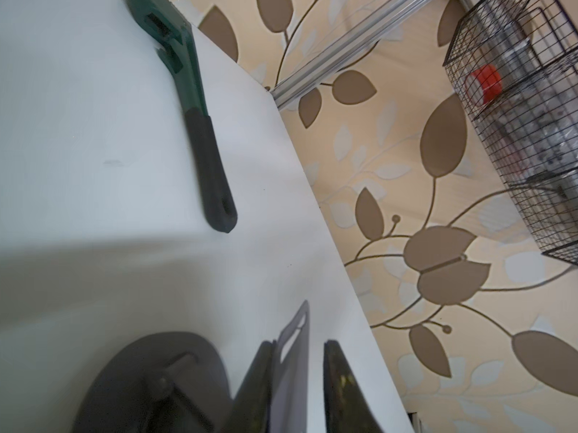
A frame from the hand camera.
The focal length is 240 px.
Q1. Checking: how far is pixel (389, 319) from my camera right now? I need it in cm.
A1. 52.3

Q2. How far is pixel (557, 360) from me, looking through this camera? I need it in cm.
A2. 40.8

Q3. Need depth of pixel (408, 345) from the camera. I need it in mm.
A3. 509

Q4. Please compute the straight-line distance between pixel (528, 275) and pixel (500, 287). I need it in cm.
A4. 4.7

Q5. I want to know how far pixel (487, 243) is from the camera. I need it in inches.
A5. 17.5

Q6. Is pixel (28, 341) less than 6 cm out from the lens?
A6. No

